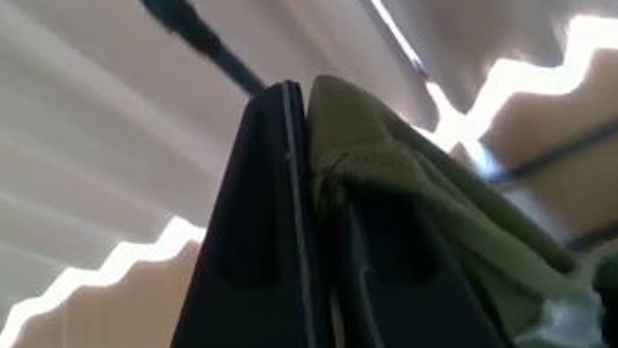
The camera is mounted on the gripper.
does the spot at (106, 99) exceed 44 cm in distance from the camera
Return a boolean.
True

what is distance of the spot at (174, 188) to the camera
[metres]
Roughly 1.347 m

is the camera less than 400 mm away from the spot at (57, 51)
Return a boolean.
False

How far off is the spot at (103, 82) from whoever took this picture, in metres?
Roughly 0.965 m

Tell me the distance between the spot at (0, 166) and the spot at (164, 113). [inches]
Roughly 13.8 in

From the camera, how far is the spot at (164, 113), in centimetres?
Roughly 105.8 cm

